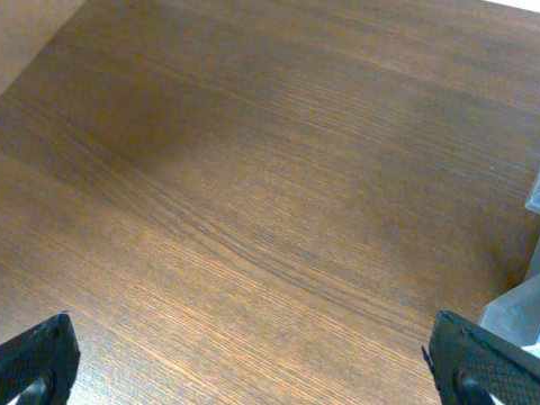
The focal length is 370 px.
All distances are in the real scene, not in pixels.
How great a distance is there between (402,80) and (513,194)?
0.547ft

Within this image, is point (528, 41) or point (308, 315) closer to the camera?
point (308, 315)

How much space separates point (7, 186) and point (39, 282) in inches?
5.03

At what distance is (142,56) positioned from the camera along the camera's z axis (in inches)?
18.09

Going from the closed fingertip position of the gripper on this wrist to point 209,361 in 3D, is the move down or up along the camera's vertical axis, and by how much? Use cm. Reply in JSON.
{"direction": "down", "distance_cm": 10.2}

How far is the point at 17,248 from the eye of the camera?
1.189 feet

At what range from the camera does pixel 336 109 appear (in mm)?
406

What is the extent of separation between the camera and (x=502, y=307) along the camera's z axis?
28.4cm

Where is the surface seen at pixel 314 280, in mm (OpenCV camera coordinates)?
(40, 71, 332)

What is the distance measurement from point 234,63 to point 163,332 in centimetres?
31.5

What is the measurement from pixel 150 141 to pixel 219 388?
0.866 ft

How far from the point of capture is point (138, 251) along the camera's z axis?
0.353m

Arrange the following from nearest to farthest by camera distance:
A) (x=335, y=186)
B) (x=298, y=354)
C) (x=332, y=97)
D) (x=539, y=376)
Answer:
1. (x=539, y=376)
2. (x=298, y=354)
3. (x=335, y=186)
4. (x=332, y=97)

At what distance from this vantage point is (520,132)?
1.249ft

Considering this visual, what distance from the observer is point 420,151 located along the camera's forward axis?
37.9 centimetres

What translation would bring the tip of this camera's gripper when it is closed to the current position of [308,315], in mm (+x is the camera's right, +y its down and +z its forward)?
(38, 65, 224)

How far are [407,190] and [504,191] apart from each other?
90 mm

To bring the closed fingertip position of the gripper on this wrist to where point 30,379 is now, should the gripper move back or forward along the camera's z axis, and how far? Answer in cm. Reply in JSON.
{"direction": "back", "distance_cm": 2.1}

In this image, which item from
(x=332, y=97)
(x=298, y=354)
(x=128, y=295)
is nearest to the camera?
(x=298, y=354)

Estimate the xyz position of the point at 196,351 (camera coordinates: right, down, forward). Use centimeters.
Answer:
(-6.4, 12.9, 31.3)

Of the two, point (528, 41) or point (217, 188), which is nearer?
point (217, 188)

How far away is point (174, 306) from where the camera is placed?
0.329m

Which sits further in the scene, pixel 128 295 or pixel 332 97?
pixel 332 97

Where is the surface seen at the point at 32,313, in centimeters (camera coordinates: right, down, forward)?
(-22.5, 10.5, 33.4)

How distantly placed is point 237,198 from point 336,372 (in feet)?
0.598

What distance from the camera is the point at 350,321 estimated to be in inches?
12.43

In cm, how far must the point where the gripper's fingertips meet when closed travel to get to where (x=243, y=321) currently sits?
23.7
